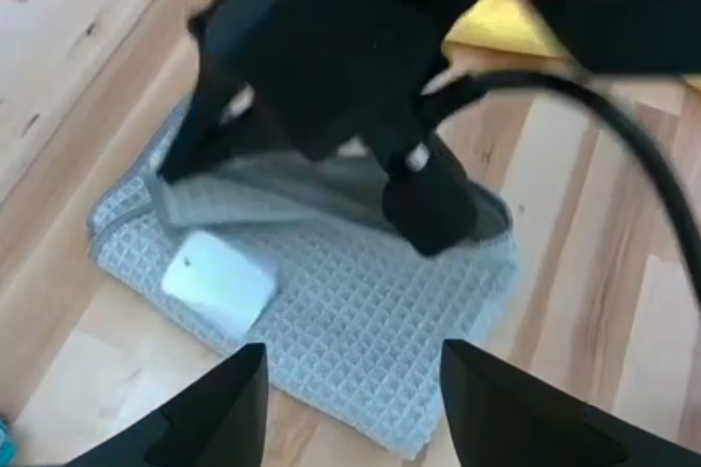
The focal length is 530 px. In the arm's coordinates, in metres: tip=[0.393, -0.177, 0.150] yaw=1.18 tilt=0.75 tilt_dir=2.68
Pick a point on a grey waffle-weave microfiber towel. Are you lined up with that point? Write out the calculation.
Grey waffle-weave microfiber towel: at (360, 315)
Where the gripper would land if lowered straight down: (306, 439)
Error right in the picture: about 0.027 m
Error up in the picture: about 0.059 m
Picture right, in the arm's axes = (cos(yaw), sin(yaw)) = (cos(1.18), sin(1.18)) = (0.381, 0.925)
Picture up, in the arm's axes = (-sin(yaw), cos(yaw)) = (-0.925, 0.381)
Move = error right * picture right + error up * picture up = 0.027 * (0.381, 0.925) + 0.059 * (-0.925, 0.381) = (-0.044, 0.047) m
Goal = tip + move = (0.393, -0.177) + (-0.044, 0.047) = (0.349, -0.130) m
Distance to move = sqrt((-0.044)^2 + 0.047^2) = 0.064 m
Lined up (within 0.02 m)? 0.064 >= 0.02, so no
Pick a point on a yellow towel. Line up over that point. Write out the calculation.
Yellow towel: at (501, 25)
Where the gripper would land if lowered straight down: (306, 439)
Error right in the picture: about 0.120 m
Error up in the picture: about 0.243 m
Picture right, in the arm's axes = (cos(yaw), sin(yaw)) = (cos(1.18), sin(1.18)) = (0.381, 0.925)
Picture up, in the arm's axes = (-sin(yaw), cos(yaw)) = (-0.925, 0.381)
Move = error right * picture right + error up * picture up = 0.120 * (0.381, 0.925) + 0.243 * (-0.925, 0.381) = (-0.179, 0.204) m
Goal = tip + move = (0.393, -0.177) + (-0.179, 0.204) = (0.214, 0.027) m
Distance to move = sqrt((-0.179)^2 + 0.204^2) = 0.271 m
Lined up before moving (within 0.02 m)? 0.271 >= 0.02, so no
